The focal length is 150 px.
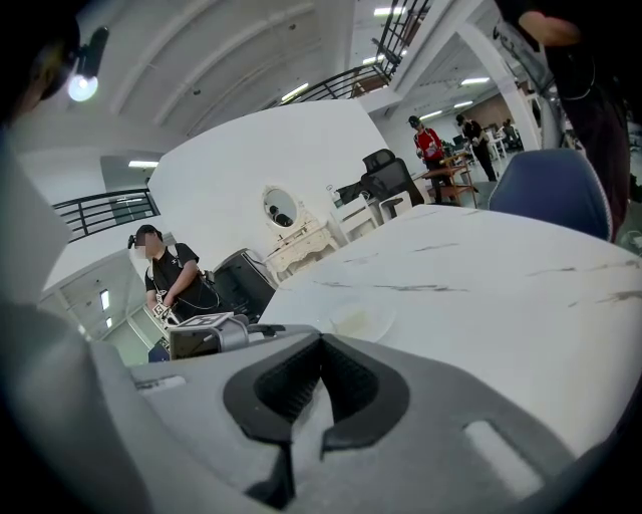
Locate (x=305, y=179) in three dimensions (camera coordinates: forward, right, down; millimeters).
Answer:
(1821, -210, -997)

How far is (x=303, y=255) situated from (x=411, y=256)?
5.026 feet

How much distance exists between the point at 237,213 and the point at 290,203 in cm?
81.1

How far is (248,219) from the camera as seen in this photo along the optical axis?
2000 mm

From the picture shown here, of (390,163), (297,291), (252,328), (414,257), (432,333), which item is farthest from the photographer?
(390,163)

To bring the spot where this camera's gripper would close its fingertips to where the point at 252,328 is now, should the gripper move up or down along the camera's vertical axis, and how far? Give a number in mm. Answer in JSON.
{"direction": "down", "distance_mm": 38}

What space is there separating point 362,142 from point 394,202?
1270mm

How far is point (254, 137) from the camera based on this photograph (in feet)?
5.47

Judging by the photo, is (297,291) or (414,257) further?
(297,291)

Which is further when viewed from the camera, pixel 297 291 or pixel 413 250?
pixel 297 291

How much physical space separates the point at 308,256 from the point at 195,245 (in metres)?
2.08

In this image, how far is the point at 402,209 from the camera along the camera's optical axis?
1222 mm

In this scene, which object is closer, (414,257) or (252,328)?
(252,328)

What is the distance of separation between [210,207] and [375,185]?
7.662 feet

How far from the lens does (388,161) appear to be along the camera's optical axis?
1.25 m

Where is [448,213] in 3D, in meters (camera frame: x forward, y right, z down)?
(0.348, 0.361, -0.123)

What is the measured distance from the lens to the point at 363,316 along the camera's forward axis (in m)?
0.23

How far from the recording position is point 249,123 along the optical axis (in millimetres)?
1608

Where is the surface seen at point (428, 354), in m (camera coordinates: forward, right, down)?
(0.123, 0.113, 0.104)

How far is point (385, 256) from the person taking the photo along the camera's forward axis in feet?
1.19

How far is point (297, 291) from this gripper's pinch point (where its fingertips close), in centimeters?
38.0

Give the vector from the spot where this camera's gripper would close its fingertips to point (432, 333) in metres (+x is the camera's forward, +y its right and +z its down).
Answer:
(0.034, 0.135, 0.036)

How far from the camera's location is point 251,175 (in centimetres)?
182.4

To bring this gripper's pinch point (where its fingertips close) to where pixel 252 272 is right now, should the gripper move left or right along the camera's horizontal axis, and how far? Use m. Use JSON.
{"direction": "left", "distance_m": 0.843}

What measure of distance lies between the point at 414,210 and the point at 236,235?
7.431ft

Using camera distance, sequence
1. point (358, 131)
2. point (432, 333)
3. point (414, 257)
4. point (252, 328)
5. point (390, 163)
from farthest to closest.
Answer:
point (358, 131)
point (390, 163)
point (414, 257)
point (252, 328)
point (432, 333)

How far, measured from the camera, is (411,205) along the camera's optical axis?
50.44 inches
